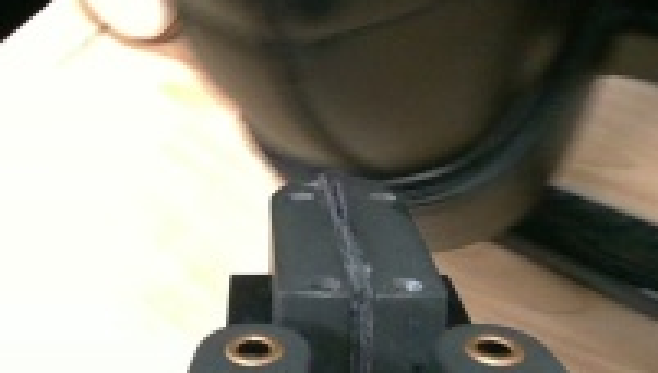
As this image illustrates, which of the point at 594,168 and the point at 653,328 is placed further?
the point at 594,168

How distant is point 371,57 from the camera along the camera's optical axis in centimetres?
11.4

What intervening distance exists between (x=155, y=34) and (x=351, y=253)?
36.3cm

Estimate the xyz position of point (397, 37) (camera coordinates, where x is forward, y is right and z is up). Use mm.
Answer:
(112, 10, 23)

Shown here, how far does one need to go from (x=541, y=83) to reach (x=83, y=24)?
400 millimetres

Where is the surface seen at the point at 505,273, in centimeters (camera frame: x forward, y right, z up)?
(26.9, 6.5, -3.2)

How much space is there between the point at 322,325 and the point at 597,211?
205 mm

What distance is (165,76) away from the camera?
405mm

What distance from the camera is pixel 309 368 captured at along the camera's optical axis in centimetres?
7.0

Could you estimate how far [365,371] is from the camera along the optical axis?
8.1 cm

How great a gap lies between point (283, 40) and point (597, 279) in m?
0.181

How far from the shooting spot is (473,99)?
0.131 m

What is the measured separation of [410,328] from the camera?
0.080 meters

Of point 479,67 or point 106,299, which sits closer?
point 479,67

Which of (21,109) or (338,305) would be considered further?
(21,109)

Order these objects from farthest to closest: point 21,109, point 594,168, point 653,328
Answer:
point 21,109 > point 594,168 > point 653,328

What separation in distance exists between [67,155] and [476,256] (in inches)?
9.19

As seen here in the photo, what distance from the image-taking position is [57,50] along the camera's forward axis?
0.458m

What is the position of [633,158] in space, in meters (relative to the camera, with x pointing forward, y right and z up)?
(0.285, 0.117, 0.011)

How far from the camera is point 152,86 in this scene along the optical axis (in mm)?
404

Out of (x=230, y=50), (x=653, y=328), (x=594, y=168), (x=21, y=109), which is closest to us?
(x=230, y=50)

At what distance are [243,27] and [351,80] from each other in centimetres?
2.0

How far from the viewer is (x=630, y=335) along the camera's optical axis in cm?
24.2
